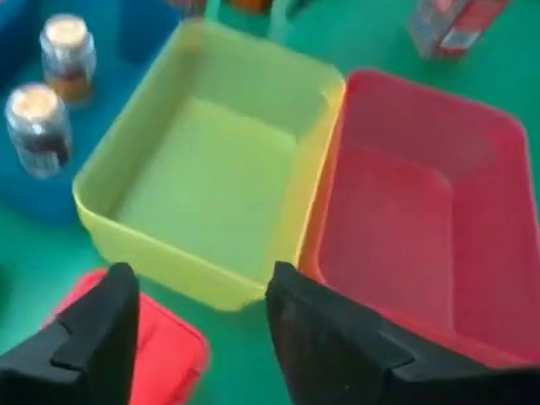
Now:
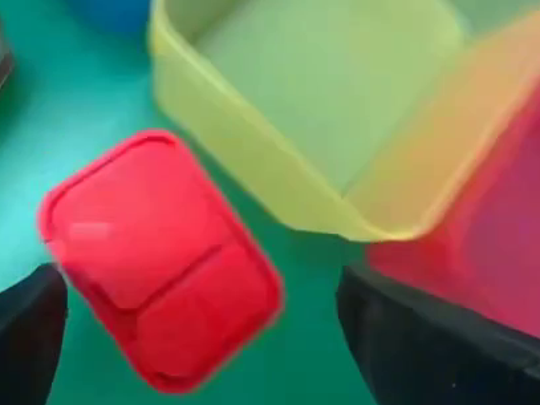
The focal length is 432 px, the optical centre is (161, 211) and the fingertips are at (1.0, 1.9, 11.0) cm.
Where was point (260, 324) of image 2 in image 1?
[202, 369]
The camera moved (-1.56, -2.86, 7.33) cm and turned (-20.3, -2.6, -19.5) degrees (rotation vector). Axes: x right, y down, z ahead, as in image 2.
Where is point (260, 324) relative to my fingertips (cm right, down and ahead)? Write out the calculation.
Match in image 1: (202, 369)
Lens distortion: small
Corrected for the turn = (202, 369) rotated by (20.3, 2.6, 19.5) degrees = (192, 220)
Shift in y = 220 - 324 = -104 px
Pixels from centre = 220 - 211 = 9 px
Depth = (focal length × move down - pixels from centre × move ahead) / shift = (432 × (-2.86) - 9 × 7.33) / (-104) = (-1235.52 - 65.97) / (-104) = -1301.49 / (-104) = 12.5 cm
Right of the camera = (x - centre x) × depth / focal length = (260 - 161) × 12.5 / 432 = 2.9 cm
Down from the camera = (y - centre y) × depth / focal length = (324 - 211) × 12.5 / 432 = 3.3 cm
Offset = (right, down, depth) - fingertips = (2.9, 3.3, 12.5) - (1.0, 1.9, 11.0) = (1.9, 1.4, 1.5) cm
Is that point where the fingertips would close? no
